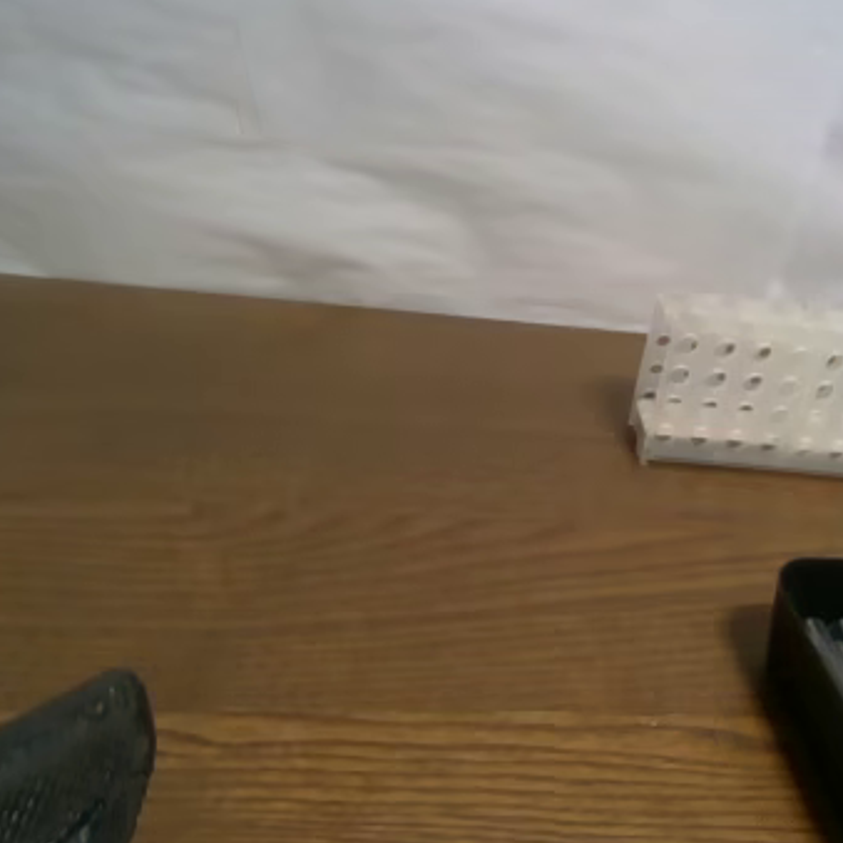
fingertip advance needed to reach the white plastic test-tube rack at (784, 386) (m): 0.384
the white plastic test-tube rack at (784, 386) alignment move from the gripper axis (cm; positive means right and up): 12.5, -12.4
